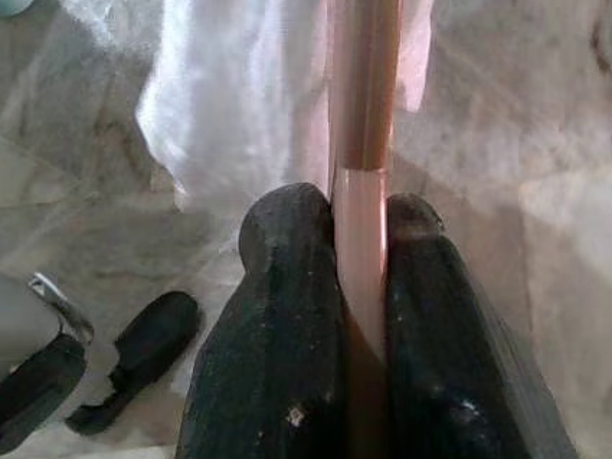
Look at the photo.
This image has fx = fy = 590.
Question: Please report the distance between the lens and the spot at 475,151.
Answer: 75.5cm

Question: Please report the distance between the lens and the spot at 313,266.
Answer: 7.0cm

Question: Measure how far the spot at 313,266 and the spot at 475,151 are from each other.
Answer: 72.8cm

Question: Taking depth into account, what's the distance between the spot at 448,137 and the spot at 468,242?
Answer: 14.3cm

